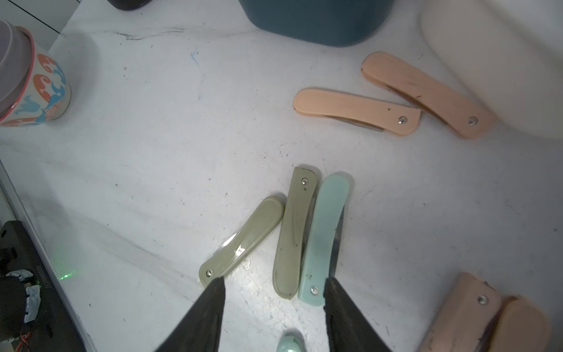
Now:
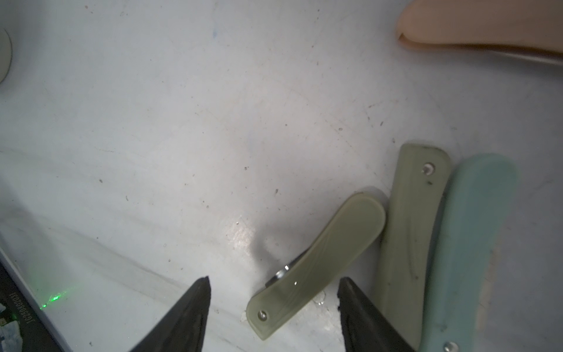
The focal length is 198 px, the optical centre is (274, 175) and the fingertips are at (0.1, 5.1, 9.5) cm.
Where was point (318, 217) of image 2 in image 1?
[249, 211]
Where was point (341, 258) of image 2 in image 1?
[257, 235]
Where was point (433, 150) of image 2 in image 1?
[307, 171]
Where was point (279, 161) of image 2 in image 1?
[229, 175]
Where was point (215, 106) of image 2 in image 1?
[195, 140]
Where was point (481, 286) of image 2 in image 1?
[331, 250]
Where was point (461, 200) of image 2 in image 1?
[321, 199]
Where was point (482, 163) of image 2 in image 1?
[332, 178]
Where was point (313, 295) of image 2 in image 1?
[240, 260]
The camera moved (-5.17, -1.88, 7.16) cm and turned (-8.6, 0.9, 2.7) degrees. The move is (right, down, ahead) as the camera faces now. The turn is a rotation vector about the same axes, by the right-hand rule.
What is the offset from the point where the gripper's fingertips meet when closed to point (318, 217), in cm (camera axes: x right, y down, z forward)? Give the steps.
Match in image 1: (249, 211)
Lens distortion: small
Without the rotation = (249, 211) rotated by (8.6, -0.9, -2.7) degrees = (247, 182)
Disparity in x = 247 - 318 = -71 px
Pixels from centre = 247 - 274 = -27 px
Depth = (focal length * move right - pixels from centre * move ahead) / disparity = (198 * (-5.17) - (-27) * 7.16) / (-71) = (-1023.66 - (-193.32)) / (-71) = -830.34 / (-71) = 11.7 cm
Right of the camera ≈ 2.6 cm
Down from the camera ≈ 2.3 cm
From the fingertips = (right, down, depth) - fingertips = (2.6, 2.3, 11.7) - (0.1, 5.1, 9.5) = (2.5, -2.8, 2.2) cm
Would closing now pinch that exact spot? no
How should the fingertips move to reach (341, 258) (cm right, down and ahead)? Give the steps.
Match in image 1: (257, 235)
Lens distortion: small
Without the rotation = (257, 235) rotated by (8.6, -0.9, -2.7) degrees = (257, 205)
Disparity in x = 257 - 341 = -84 px
Pixels from centre = 257 - 274 = -17 px
Depth = (focal length * move right - pixels from centre * move ahead) / disparity = (198 * (-5.17) - (-17) * 7.16) / (-84) = (-1023.66 - (-121.72)) / (-84) = -901.94 / (-84) = 10.7 cm
Right of the camera ≈ 3.6 cm
Down from the camera ≈ 4.2 cm
From the fingertips = (right, down, depth) - fingertips = (3.6, 4.2, 10.7) - (0.1, 5.1, 9.5) = (3.5, -0.9, 1.2) cm
Would closing now pinch that exact spot? maybe
